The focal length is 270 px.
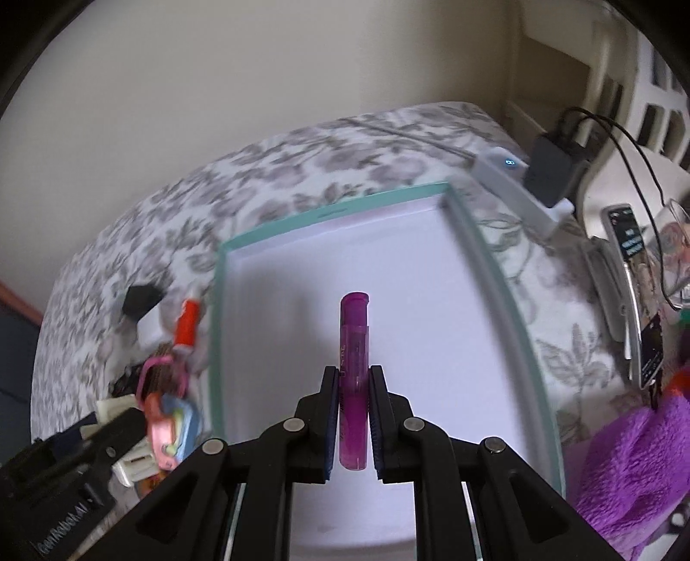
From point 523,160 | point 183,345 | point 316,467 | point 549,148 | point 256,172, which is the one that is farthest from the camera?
point 256,172

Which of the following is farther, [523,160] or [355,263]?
[523,160]

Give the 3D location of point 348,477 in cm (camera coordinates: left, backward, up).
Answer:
(0.1, -15.8, -12.1)

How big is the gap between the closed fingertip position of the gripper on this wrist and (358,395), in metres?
0.024

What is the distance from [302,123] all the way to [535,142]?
0.368 meters

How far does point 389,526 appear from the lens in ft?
0.447

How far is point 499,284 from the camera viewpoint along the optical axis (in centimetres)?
17.6

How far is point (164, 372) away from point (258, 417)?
12.0 cm

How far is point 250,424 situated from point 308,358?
0.240 ft

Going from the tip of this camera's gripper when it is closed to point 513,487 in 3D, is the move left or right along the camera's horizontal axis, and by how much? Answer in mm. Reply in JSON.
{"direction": "right", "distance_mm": 43}

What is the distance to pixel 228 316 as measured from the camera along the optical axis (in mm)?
225

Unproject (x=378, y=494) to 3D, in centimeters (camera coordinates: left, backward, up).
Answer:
(-1.9, -14.9, -13.1)

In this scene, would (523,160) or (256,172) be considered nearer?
(523,160)

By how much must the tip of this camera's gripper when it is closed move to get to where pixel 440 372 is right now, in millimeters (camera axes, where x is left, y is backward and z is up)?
(-63, -49, -12)

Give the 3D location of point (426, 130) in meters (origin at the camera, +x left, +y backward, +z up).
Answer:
(-0.108, -0.307, 0.245)

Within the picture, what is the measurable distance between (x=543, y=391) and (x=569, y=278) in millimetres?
125

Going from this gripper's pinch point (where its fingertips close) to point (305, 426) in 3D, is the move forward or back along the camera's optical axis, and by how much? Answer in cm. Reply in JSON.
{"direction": "back", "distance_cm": 5.4}

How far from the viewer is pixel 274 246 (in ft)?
0.831

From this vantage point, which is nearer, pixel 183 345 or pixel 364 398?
pixel 364 398

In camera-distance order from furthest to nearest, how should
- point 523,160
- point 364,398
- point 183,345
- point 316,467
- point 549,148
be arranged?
point 523,160 > point 183,345 > point 549,148 > point 364,398 > point 316,467

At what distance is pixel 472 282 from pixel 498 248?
0.050 m

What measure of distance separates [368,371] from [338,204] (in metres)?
0.167

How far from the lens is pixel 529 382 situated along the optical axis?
149 millimetres

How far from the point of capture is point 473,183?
0.250m

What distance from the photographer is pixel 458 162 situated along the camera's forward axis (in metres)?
0.268

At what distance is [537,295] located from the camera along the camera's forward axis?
0.612ft

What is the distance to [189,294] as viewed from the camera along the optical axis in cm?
25.9
